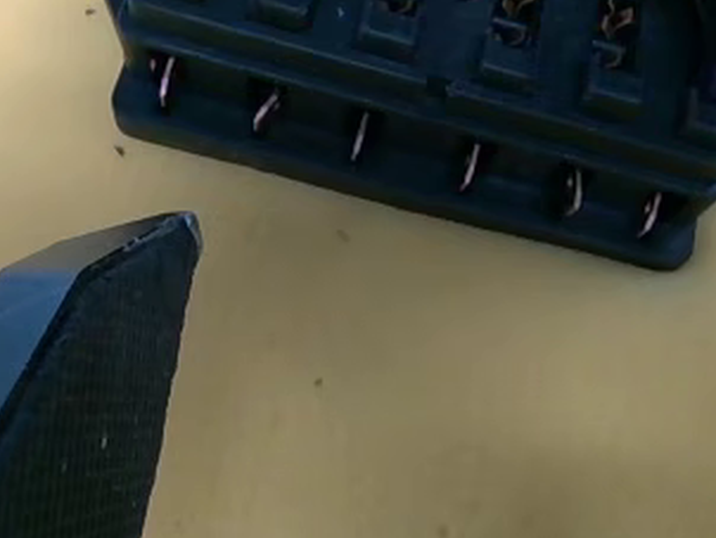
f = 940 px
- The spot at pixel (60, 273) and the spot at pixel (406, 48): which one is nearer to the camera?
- The spot at pixel (60, 273).
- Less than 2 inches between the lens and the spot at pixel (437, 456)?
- Nope.
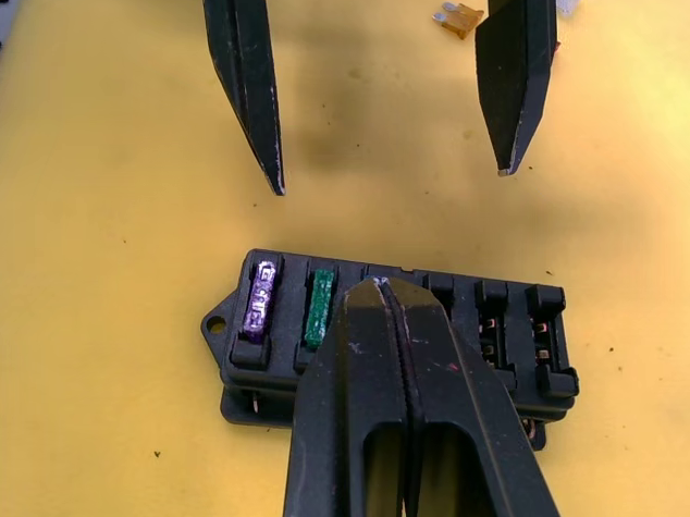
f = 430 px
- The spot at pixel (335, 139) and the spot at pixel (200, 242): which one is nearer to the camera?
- The spot at pixel (200, 242).
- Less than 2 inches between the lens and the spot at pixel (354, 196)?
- Nope.
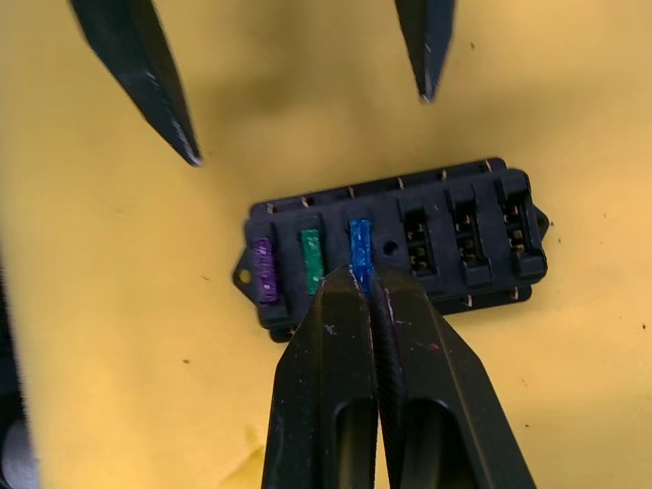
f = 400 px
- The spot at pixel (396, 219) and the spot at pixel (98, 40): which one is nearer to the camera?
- The spot at pixel (98, 40).
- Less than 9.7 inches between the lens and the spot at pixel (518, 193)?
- Yep.
